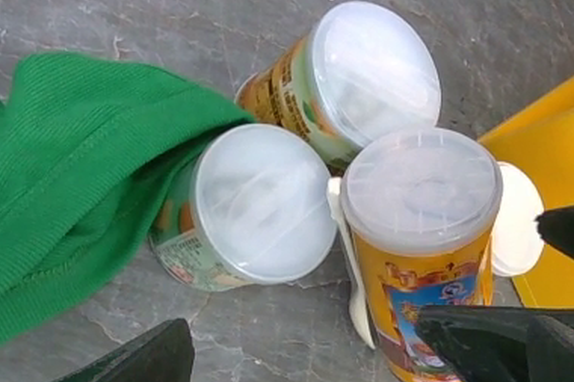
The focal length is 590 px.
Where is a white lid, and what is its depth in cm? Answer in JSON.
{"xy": [260, 180], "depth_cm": 24.5}
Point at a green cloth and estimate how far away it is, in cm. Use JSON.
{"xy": [12, 204], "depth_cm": 21.6}
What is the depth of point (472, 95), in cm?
44.8
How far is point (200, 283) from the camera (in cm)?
28.0
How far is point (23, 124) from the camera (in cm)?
22.1
